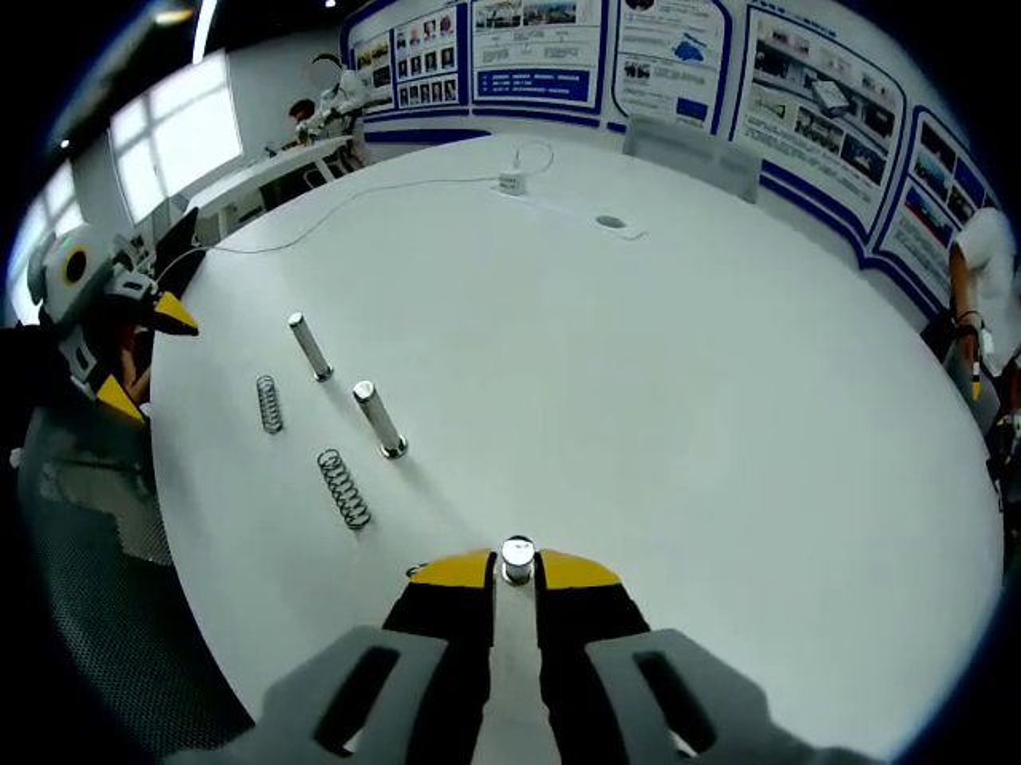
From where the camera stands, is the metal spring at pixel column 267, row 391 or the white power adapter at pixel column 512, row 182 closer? The metal spring
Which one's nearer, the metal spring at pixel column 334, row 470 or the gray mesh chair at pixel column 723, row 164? The metal spring
